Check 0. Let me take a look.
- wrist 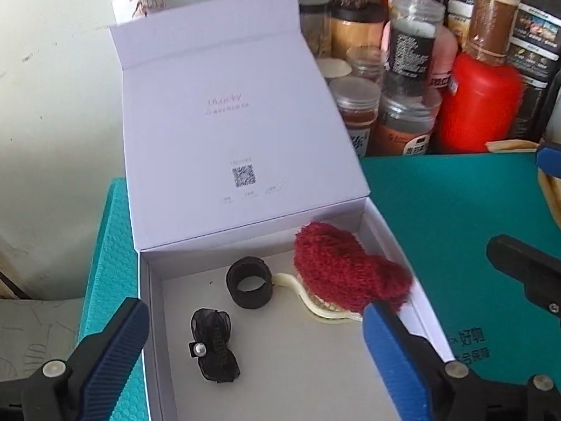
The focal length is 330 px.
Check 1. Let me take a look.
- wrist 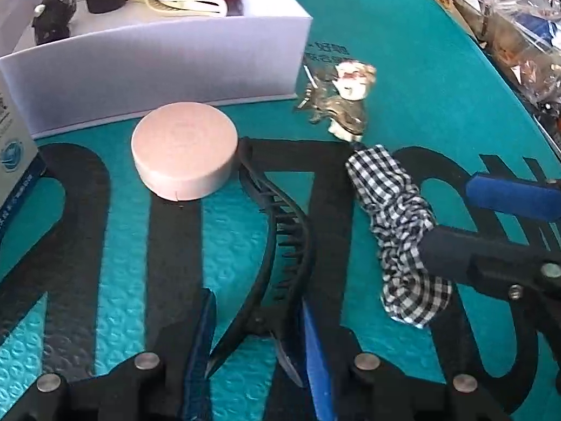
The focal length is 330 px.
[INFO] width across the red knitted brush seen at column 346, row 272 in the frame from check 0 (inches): 2
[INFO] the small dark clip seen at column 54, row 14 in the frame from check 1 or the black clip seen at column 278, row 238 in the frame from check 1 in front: black clip
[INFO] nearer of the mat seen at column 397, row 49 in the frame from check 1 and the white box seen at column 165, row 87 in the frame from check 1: white box
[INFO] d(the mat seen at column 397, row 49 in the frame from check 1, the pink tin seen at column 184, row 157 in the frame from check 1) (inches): 10
